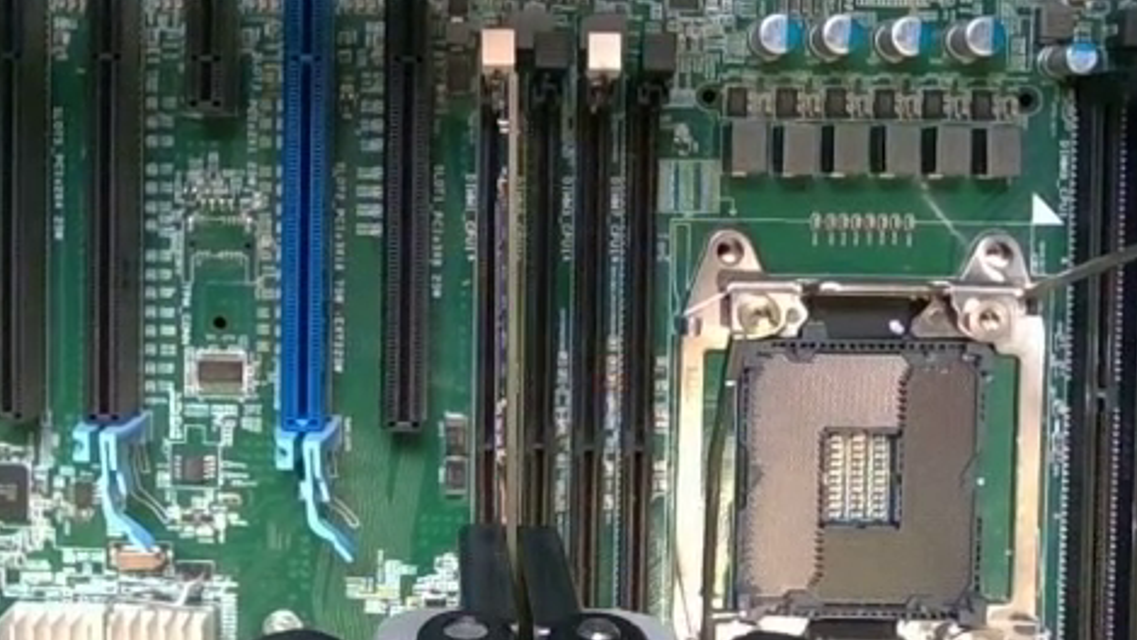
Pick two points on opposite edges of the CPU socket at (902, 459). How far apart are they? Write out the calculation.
Real size ≈ 7.8 cm
Endpoints: (680, 456), (1046, 462)
Apparent size = √((1046 - 680)² + (462 - 456)²) = 366 px
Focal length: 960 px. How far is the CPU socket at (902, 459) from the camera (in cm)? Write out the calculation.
Distance from the camera = focal length · real size / apparent size = 960 · 7.8 / 366 = 20.5 cm
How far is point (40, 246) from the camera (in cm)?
20.2
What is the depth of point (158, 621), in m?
0.200
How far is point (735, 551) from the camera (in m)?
0.200
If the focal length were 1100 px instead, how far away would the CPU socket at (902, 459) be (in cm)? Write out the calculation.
Distance from the camera = focal length · real size / apparent size = 1100 · 7.8 / 366 = 23.4 cm
